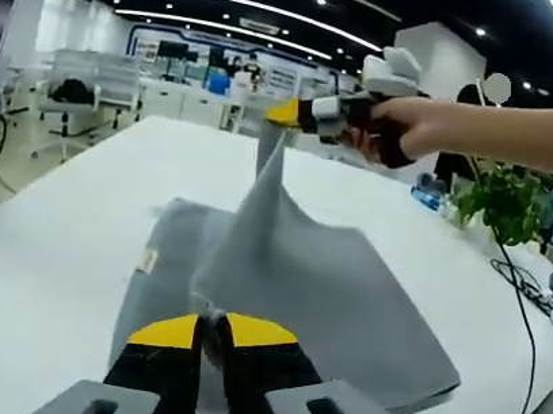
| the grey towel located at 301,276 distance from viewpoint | 0.36 m |
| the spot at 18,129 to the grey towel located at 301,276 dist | 3.59 m |
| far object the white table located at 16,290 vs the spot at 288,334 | the white table located at 16,290 |
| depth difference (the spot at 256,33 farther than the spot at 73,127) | 2.28 m |
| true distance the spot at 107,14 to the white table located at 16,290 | 6.52 m |
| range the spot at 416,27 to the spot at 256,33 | 3.00 m |
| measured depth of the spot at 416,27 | 3.24 m |
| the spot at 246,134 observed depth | 2.82 m |
